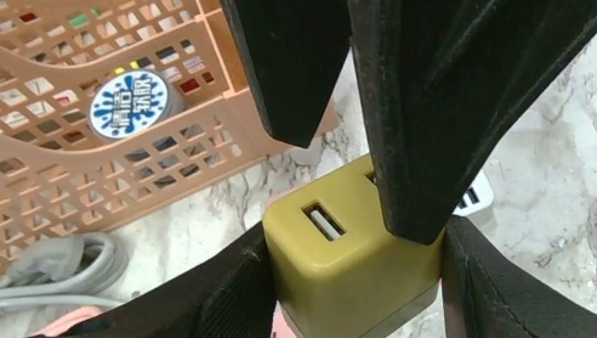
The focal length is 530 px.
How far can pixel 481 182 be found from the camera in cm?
37.5

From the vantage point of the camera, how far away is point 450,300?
117 mm

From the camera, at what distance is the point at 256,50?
144mm

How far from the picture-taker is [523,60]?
0.325 ft

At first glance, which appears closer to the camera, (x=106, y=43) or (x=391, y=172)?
(x=391, y=172)

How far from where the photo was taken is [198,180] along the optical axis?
440mm

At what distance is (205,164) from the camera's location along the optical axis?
1.401 ft

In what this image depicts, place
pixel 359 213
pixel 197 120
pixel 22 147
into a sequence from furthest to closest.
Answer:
pixel 197 120
pixel 22 147
pixel 359 213

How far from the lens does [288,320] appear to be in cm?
13.6

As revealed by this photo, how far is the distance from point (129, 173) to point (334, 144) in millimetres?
155

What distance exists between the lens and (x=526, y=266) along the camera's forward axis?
35.1 centimetres

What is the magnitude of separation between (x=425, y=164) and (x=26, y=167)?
0.33 meters

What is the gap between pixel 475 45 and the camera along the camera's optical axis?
0.10m

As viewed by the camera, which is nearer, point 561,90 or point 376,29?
point 376,29

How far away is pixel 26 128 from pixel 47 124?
18 mm

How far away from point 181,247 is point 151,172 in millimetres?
62

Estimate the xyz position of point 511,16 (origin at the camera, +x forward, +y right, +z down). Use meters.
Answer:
(0.096, 0.041, -0.030)

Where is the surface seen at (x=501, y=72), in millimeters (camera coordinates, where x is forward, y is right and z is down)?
(100, 41, -19)

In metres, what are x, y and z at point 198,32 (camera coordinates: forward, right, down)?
(0.420, -0.075, -0.105)

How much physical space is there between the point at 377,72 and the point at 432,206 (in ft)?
0.11

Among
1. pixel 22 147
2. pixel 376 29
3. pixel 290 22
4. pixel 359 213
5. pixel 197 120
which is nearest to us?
pixel 376 29

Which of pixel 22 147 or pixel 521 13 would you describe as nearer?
pixel 521 13

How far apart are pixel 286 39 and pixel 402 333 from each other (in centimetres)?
26.5
